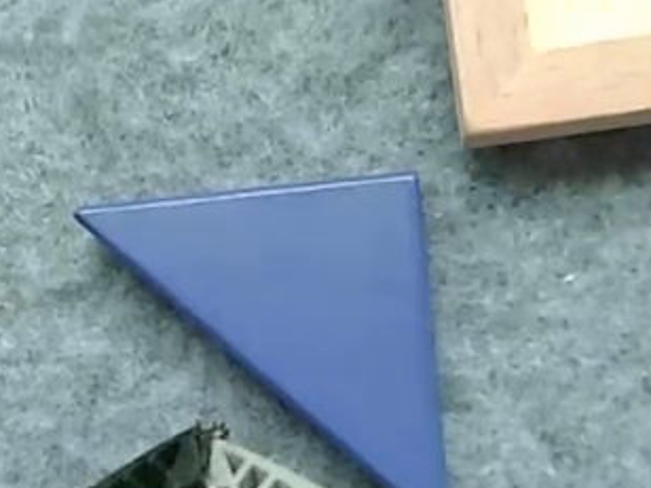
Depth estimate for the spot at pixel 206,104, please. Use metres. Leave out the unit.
0.138
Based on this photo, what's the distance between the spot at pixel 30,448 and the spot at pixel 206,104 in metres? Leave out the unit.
0.055
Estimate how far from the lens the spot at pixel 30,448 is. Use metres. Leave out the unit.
0.133
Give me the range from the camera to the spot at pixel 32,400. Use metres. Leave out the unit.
0.134
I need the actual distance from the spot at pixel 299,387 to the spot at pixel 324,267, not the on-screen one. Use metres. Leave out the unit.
0.016
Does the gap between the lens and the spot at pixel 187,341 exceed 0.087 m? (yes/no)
yes
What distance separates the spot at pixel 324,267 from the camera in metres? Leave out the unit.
0.123
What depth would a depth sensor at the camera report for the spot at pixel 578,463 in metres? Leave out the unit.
0.125
